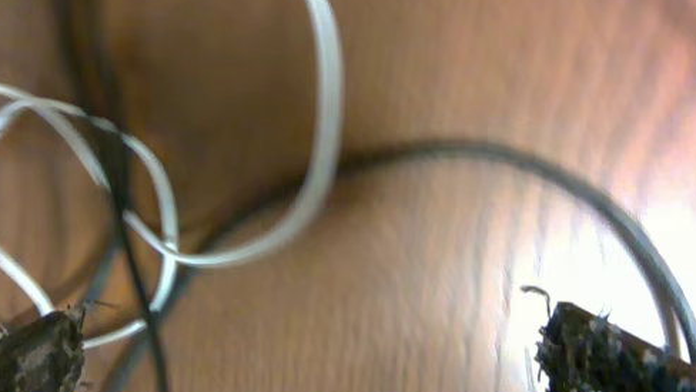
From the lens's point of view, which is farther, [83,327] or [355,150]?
[83,327]

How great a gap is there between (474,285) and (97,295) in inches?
5.70

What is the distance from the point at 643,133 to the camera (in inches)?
5.98

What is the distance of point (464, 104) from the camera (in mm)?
155

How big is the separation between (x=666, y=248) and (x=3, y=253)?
245 millimetres

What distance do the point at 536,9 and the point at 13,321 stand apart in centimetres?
23.3

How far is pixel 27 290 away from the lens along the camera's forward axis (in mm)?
180

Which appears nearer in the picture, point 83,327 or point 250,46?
point 250,46

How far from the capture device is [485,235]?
0.527 ft

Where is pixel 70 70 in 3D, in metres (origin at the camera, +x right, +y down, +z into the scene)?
(-0.106, -0.048, 0.165)

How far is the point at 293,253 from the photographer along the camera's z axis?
0.550 feet

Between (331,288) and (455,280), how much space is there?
0.142 ft

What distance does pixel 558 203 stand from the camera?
0.157 metres

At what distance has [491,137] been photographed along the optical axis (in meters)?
0.156

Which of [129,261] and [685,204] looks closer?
[685,204]

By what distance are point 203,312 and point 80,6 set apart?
4.90 inches

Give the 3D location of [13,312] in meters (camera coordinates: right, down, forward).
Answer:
(-0.142, 0.050, 0.183)

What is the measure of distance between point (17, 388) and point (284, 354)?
10.8 cm

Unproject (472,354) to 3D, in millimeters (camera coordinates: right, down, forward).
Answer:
(43, 55, 167)

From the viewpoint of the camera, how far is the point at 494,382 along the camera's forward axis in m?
0.167

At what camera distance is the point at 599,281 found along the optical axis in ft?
0.523
